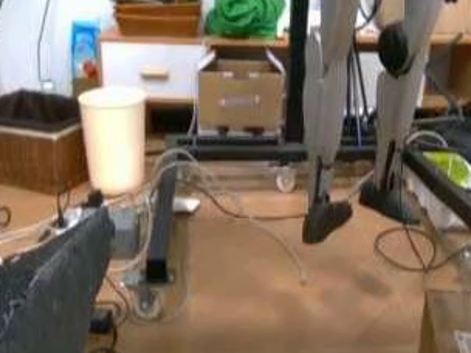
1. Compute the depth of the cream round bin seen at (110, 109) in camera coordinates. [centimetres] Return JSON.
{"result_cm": 176.4}
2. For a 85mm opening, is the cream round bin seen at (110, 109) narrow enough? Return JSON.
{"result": false}
